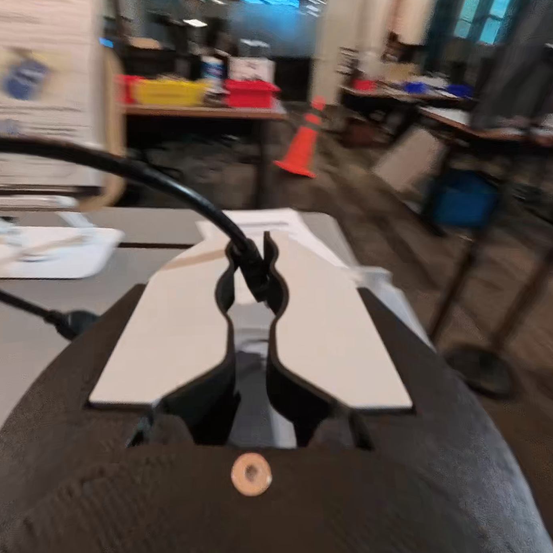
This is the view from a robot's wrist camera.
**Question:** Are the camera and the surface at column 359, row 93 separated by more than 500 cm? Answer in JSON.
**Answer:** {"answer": false}

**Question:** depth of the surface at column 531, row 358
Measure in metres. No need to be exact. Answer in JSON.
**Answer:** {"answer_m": 1.46}

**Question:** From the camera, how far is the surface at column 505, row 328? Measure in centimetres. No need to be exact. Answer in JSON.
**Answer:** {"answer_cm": 123}

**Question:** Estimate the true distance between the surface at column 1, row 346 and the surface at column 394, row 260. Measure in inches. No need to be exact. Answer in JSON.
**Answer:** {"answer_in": 76}

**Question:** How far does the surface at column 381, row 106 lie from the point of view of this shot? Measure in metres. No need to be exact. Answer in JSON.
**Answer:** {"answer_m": 4.15}

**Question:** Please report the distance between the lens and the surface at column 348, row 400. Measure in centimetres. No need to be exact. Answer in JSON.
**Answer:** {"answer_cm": 7}

